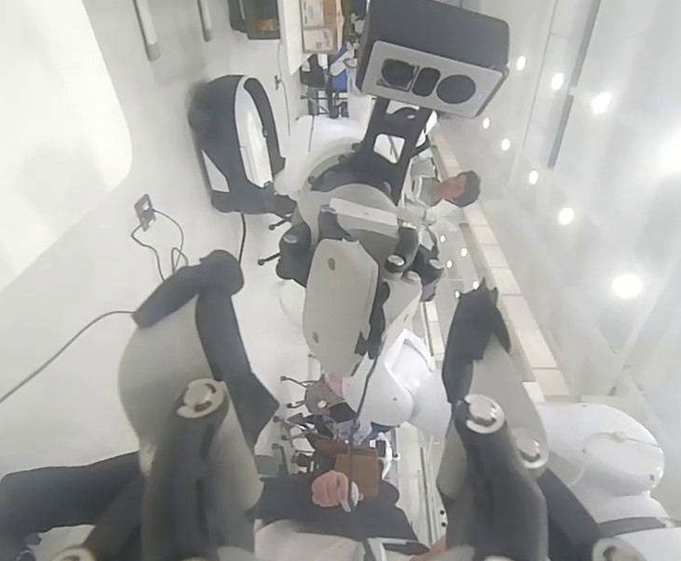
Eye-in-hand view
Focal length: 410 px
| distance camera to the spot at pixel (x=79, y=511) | 88 cm |
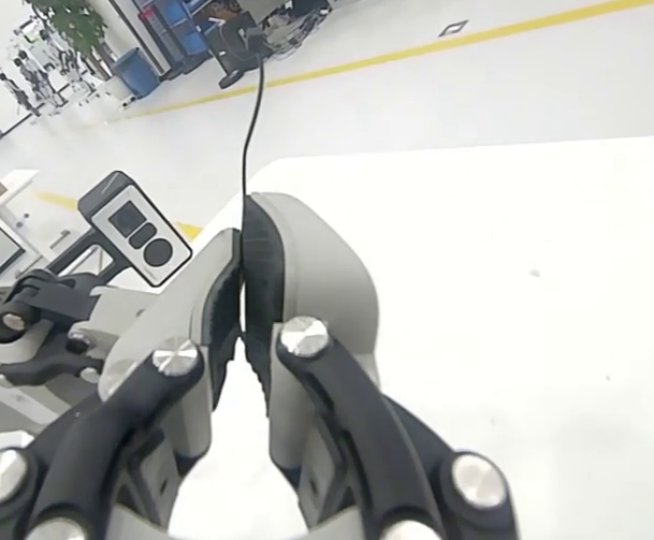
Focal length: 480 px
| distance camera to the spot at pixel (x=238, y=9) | 390 cm |
